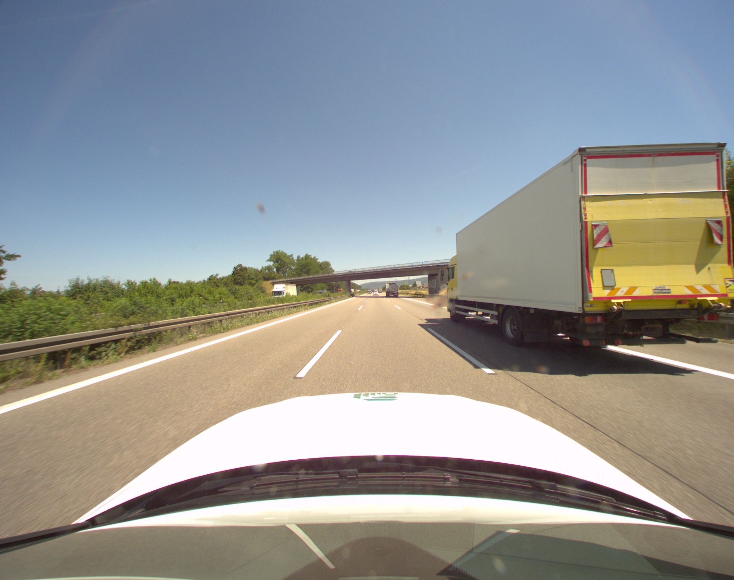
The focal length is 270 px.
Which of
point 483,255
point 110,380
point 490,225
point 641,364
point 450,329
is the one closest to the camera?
point 110,380

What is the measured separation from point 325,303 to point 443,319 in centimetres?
2088

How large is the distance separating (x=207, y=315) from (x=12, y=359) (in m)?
6.96

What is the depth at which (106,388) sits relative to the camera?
4464mm

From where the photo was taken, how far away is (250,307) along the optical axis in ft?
55.8

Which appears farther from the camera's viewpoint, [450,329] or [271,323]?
[271,323]

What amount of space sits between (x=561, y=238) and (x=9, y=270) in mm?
60071

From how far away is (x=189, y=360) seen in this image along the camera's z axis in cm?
621

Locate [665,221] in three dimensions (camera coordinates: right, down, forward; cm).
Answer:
(403, -90, 376)

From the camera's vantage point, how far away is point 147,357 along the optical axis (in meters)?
6.70

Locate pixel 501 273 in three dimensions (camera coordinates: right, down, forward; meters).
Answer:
(3.69, -0.43, 7.84)

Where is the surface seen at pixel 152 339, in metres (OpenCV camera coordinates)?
(-6.80, 1.56, 8.49)

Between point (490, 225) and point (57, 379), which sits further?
point (490, 225)

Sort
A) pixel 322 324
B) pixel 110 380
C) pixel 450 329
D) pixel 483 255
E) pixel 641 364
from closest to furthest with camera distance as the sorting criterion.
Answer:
pixel 110 380 → pixel 641 364 → pixel 483 255 → pixel 450 329 → pixel 322 324

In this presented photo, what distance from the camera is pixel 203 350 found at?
7.30 meters

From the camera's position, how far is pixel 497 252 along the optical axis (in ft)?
26.4

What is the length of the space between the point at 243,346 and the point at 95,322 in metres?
3.26

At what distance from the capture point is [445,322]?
1287 cm

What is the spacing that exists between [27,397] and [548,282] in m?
9.19

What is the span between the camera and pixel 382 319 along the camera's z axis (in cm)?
1456

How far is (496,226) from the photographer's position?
8.10 meters

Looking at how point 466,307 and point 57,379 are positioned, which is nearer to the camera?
point 57,379

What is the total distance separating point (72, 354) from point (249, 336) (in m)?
4.29
